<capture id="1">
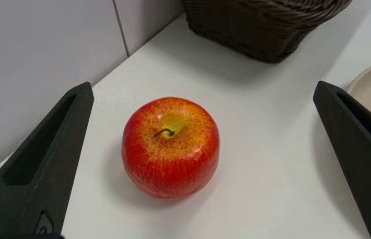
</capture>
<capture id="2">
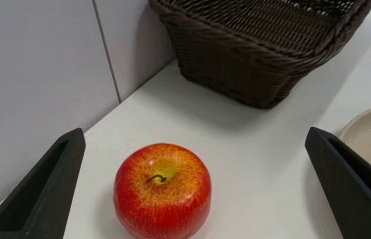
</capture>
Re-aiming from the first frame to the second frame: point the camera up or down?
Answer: Up.
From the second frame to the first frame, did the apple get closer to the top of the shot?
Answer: Yes.
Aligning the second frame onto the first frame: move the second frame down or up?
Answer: Up.
